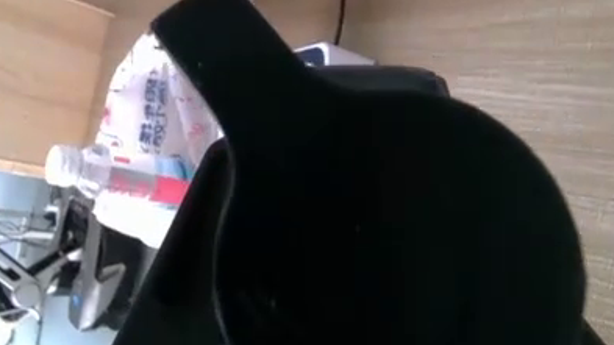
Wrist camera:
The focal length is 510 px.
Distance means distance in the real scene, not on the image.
**What's the as-the-crow-flies distance from the spot at pixel (99, 85) to the spot at pixel (88, 280)?**
1.266 meters.

**camera distance: the spot at pixel (99, 85) less than the spot at pixel (478, 55)?**
Nope.

**Which one is more in the foreground, the spot at pixel (88, 280) or the spot at pixel (608, 11)?**
The spot at pixel (608, 11).

**The spot at pixel (571, 11) is less than 0.5 meters from camera, true?**
Yep.

**Tell me the distance from the viewpoint to the spot at pixel (21, 11).**
0.856 meters.

**How much distance separates the camera from the spot at pixel (94, 174)?**
0.493 meters.

